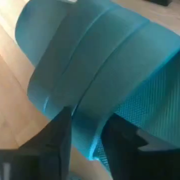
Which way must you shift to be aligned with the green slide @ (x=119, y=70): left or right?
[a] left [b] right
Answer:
[b] right
